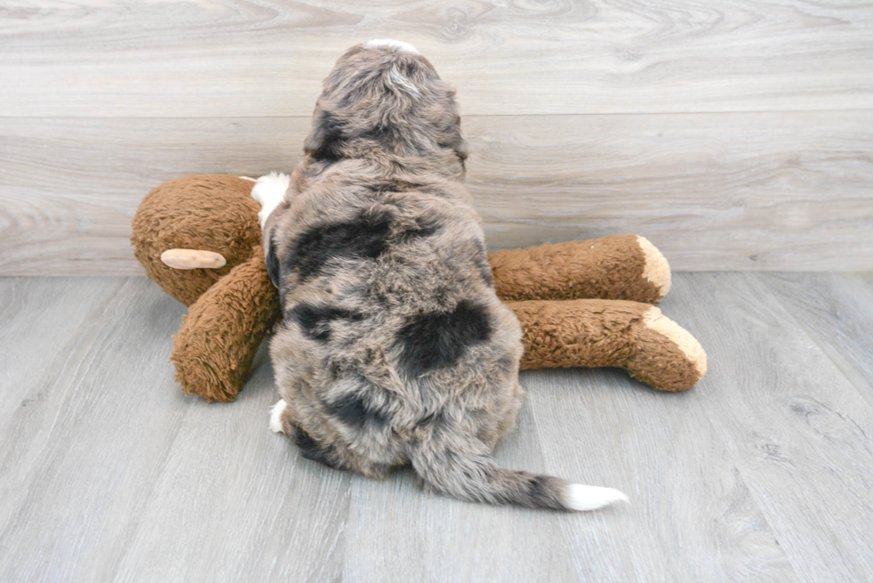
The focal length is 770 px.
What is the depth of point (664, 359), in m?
0.648
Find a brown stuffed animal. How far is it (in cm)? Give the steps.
Location: (532, 286)
Edges: (135, 255), (701, 348)
Apparent span = √((701 − 135)² + (348 − 255)²) = 574 px
Real span ≈ 49.8 cm
Depth = focal length × real span ÷ apparent span = 770 × 49.8 ÷ 574 = 66.8 cm
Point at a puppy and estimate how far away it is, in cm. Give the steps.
Location: (395, 294)
Edges: (341, 59), (441, 493)
Apparent span = √((441 − 341)² + (493 − 59)²) = 445 px
Real span ≈ 32.7 cm
Depth = focal length × real span ÷ apparent span = 770 × 32.7 ÷ 445 = 56.6 cm
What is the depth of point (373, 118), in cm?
59.0
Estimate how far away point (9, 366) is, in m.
0.705
